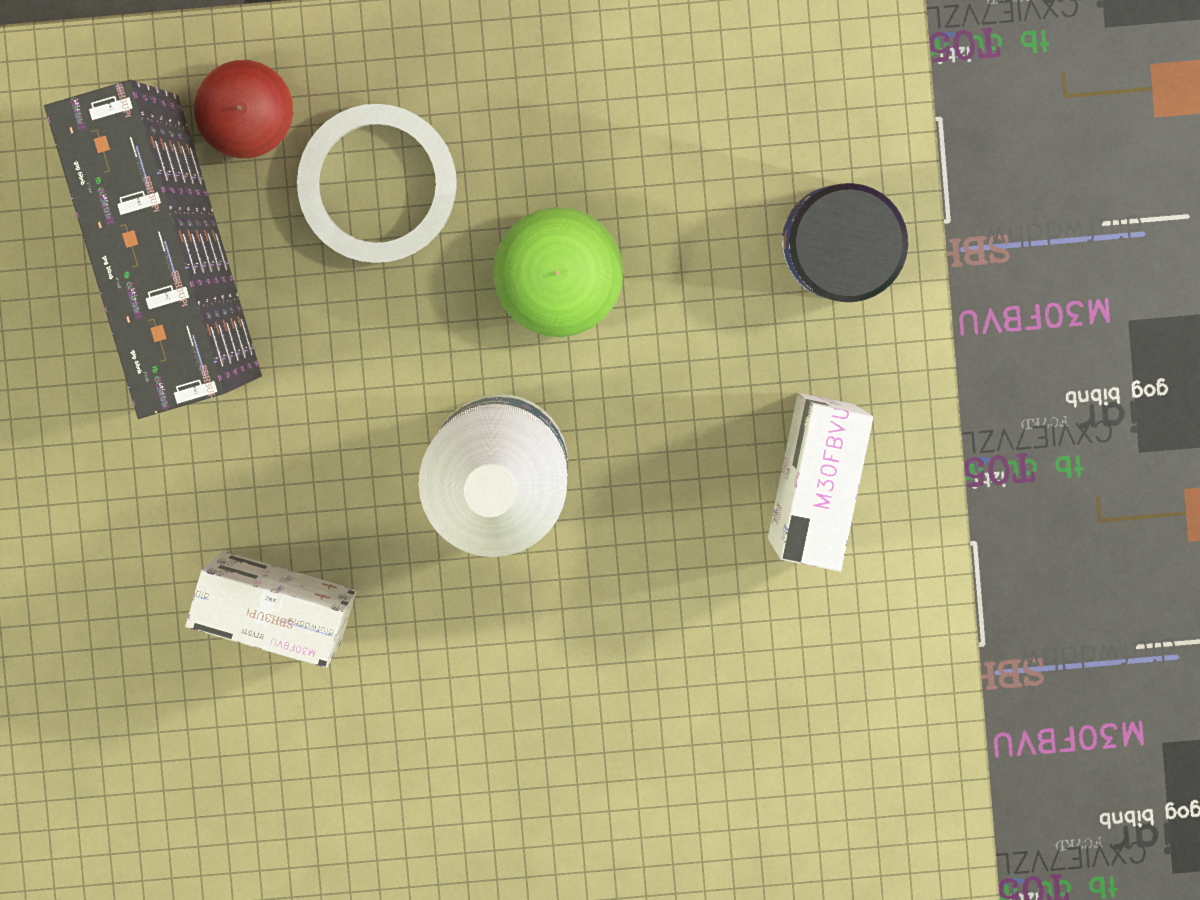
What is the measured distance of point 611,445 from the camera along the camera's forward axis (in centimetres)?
283.0

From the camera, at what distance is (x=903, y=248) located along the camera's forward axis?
2715 mm

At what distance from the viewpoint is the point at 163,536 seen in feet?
9.291

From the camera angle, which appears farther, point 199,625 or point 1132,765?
point 1132,765

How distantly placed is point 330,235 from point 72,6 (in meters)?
0.814

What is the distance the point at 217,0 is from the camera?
3540 millimetres

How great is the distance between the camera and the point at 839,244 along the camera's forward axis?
8.905 ft

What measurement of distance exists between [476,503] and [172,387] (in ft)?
0.617

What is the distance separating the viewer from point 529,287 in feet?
9.030

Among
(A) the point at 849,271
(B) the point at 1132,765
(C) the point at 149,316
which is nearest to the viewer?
(C) the point at 149,316

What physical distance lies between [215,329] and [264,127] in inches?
8.68

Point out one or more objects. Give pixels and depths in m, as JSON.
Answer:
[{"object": "bottle", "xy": [495, 476], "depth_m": 2.519}]

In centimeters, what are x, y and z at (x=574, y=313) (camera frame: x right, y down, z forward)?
(-1.6, -8.6, 275.8)

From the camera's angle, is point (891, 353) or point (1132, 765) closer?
point (891, 353)

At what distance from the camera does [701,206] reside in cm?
282.3

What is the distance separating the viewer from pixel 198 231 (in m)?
2.670

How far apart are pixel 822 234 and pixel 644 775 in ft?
1.258

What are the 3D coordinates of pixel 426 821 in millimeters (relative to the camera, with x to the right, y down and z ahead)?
(-113, 241, 2842)
